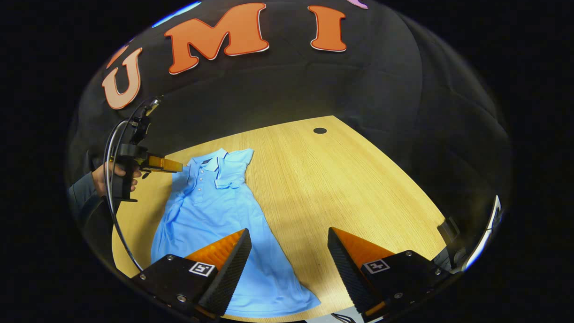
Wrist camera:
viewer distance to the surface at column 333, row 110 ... 64.3 centimetres
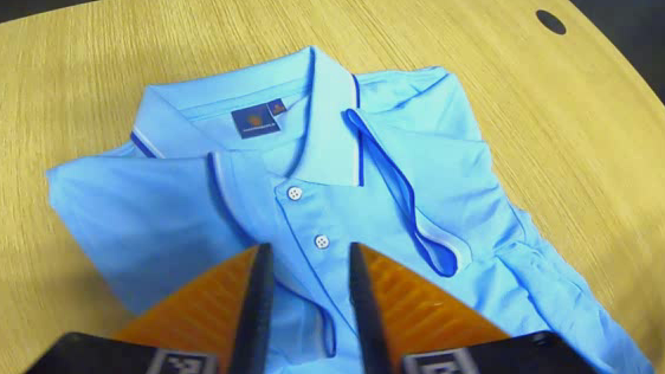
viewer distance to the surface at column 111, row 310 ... 18.4 centimetres
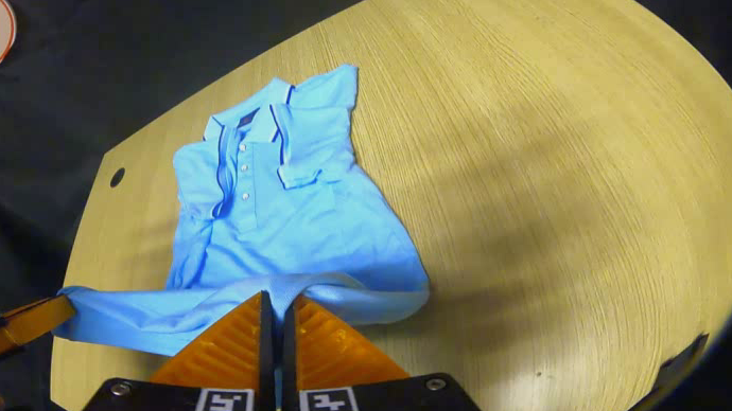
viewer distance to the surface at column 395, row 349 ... 24.3 centimetres
